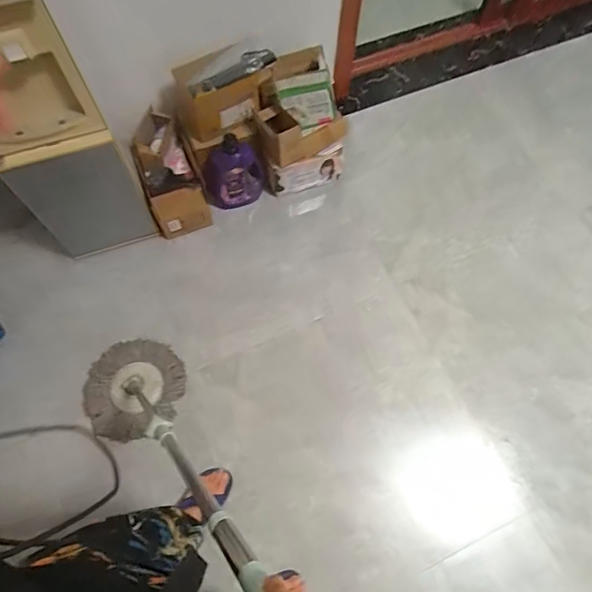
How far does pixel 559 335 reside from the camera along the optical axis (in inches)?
59.36

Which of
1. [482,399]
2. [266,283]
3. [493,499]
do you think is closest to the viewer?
[493,499]

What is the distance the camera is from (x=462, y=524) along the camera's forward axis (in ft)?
4.151

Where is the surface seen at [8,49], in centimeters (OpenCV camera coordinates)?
(-63.0, -53.9, 95.1)

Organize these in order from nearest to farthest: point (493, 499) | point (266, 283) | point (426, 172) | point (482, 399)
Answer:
1. point (493, 499)
2. point (482, 399)
3. point (266, 283)
4. point (426, 172)

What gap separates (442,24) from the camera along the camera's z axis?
199.9 cm

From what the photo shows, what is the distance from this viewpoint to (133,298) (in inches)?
64.25

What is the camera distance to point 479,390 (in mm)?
1429

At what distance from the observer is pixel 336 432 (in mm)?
1379

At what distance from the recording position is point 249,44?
143.2 cm

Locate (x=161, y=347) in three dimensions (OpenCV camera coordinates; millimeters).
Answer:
(-454, 172, 1465)

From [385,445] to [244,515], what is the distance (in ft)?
1.555

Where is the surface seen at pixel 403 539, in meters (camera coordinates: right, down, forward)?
(0.313, 0.706, 1.258)

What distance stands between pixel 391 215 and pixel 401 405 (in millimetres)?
747

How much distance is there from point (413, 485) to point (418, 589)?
11.03 inches

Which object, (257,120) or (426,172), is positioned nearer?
(257,120)

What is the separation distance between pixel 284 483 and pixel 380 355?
0.514 metres

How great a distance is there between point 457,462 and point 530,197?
1.146 meters

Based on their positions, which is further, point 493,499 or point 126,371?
point 126,371

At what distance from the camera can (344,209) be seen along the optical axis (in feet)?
5.754

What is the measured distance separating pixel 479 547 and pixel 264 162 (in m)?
1.392

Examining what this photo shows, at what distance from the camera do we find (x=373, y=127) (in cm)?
195.9

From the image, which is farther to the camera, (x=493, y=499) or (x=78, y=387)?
(x=78, y=387)
